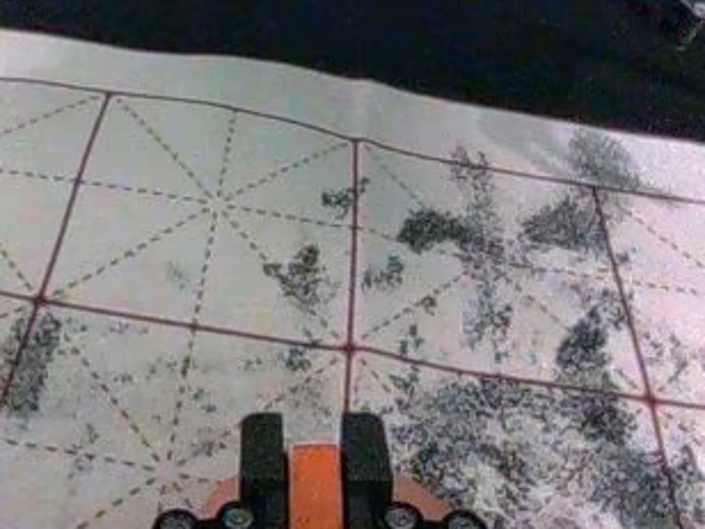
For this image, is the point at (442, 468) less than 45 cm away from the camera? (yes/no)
Yes.
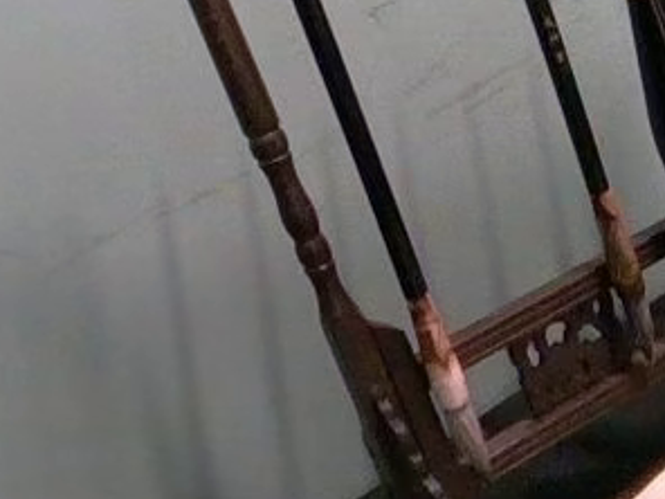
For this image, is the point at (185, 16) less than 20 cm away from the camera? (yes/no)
No.
